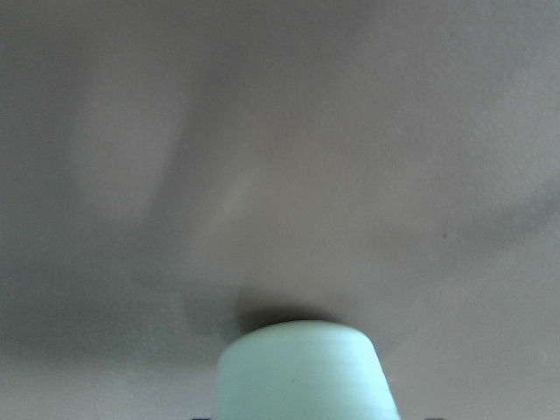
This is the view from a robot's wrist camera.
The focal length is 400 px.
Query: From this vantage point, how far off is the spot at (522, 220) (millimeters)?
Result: 118 millimeters
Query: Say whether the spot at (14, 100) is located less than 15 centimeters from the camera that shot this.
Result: yes
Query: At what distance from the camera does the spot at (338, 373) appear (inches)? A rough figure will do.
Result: 5 inches
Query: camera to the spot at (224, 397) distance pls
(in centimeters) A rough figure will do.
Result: 13 centimeters
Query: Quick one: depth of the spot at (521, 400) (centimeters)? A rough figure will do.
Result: 21 centimeters
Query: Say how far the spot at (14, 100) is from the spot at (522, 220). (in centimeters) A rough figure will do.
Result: 13 centimeters
